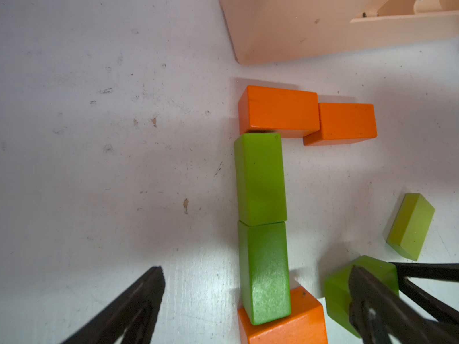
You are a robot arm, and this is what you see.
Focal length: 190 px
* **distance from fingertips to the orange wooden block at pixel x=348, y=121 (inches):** 5.3
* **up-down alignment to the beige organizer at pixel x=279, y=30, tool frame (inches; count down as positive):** -4.2
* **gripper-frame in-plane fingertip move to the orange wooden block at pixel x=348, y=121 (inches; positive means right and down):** 3.1, -1.9
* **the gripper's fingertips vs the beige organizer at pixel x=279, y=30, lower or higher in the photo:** lower
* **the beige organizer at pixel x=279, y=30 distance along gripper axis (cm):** 9.2
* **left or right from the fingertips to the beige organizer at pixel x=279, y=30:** right
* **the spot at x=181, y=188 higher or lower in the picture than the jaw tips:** higher
